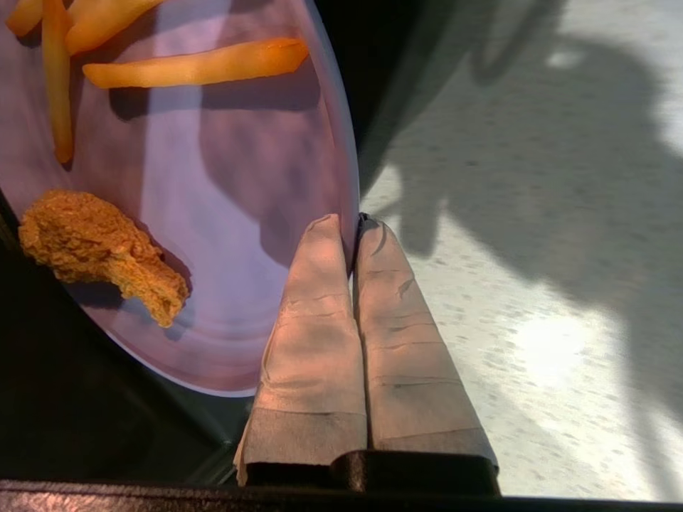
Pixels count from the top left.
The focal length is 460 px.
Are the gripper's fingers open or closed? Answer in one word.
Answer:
Closed
Could you tell me how far apart the plate at x=243, y=171 and the point at x=679, y=400 really are? Roughly is fine. Reply in plain English.
Answer:
8 in
What's the camera depth reading for the point at x=666, y=353? Roughly is fine. Reply in plain English.
Answer:
8 in.
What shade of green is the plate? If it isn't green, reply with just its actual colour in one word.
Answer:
Purple
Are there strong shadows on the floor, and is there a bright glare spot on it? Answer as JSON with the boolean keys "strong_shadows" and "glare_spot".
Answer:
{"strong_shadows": true, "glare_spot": true}
For this image, determine the depth of the fried chunk at x=94, y=246. Roughly is fine. Reply in plain English.
Answer:
Approximately 7 in.
